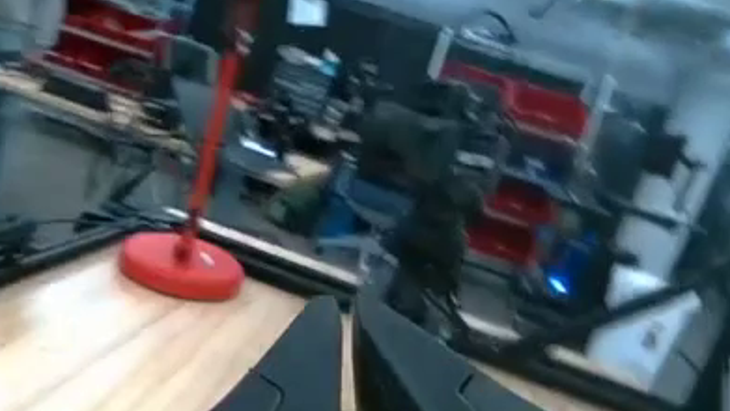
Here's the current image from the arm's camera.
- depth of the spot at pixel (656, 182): 369.8 cm
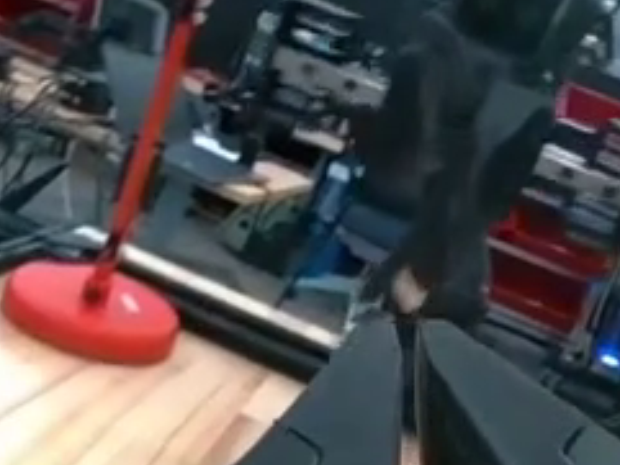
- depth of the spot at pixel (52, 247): 81.6 cm
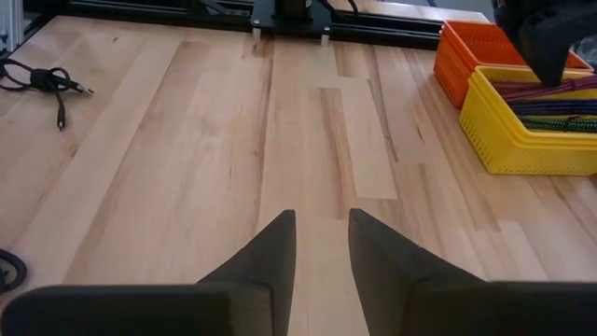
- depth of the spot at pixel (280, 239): 7.8 cm
